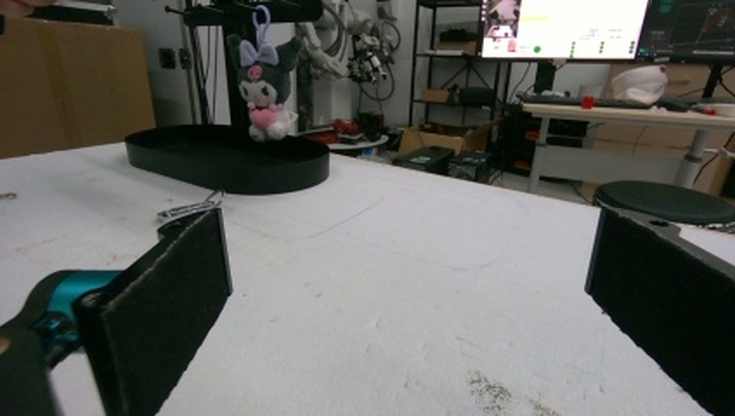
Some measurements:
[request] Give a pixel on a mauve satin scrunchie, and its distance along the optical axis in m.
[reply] No mauve satin scrunchie in view, so I can't say.
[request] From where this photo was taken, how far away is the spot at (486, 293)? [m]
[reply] I'd estimate 0.2 m.
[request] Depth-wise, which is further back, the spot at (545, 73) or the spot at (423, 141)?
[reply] Farther: the spot at (423, 141)
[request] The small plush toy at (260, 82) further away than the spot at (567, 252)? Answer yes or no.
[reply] yes
